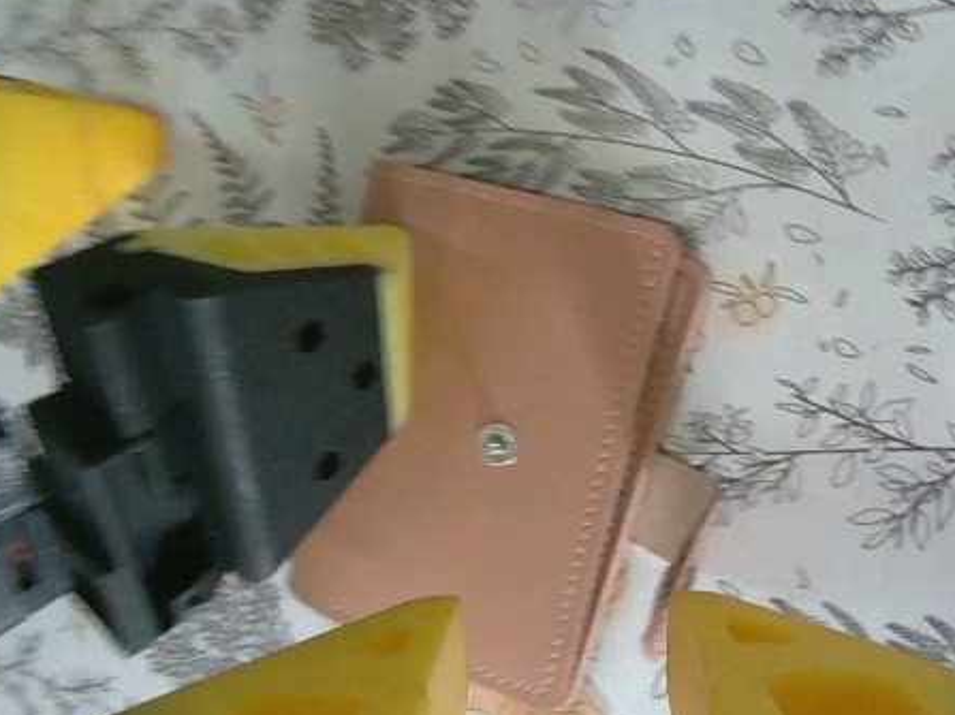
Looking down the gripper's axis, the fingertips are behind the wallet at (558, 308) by 8.6 cm.
